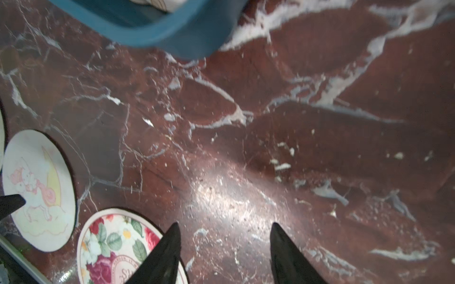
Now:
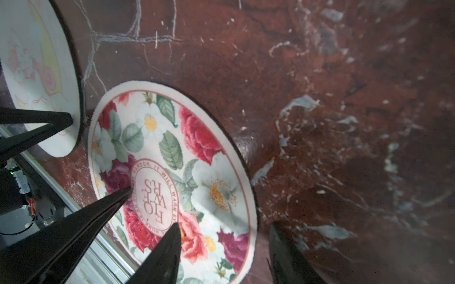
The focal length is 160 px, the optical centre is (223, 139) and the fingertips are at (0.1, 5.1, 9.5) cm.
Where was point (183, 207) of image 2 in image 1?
out of view
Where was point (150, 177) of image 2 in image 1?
[126, 267]
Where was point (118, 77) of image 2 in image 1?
[106, 203]
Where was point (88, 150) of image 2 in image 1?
[78, 247]
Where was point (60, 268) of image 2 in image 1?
out of view
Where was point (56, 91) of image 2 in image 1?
[55, 204]
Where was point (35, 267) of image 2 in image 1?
out of view
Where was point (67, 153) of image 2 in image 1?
[58, 249]
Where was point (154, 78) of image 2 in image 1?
[129, 208]
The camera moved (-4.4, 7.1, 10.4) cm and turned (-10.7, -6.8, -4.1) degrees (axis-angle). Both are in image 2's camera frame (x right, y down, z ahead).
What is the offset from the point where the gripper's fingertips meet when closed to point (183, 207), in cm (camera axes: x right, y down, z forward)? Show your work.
In image 1: out of view, so can't triangulate
Estimated depth: about 12.3 cm
Right of the camera: about -3.1 cm
Down from the camera: about 4.8 cm
Offset = (right, down, depth) - fingertips = (-3.1, 4.8, 12.3) - (0.1, 5.1, 9.5) = (-3.2, -0.3, 2.8) cm
Between the fingers? no
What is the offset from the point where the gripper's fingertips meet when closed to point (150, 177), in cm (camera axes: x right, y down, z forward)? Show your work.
In image 1: (126, 267)
Lens distortion: small, but non-square pixels can throw off triangulation
Estimated depth: about 13.2 cm
Right of the camera: about -6.0 cm
Down from the camera: about 2.9 cm
Offset = (right, down, depth) - fingertips = (-6.0, 2.9, 13.2) - (0.1, 5.1, 9.5) = (-6.1, -2.2, 3.7) cm
Between the fingers? no
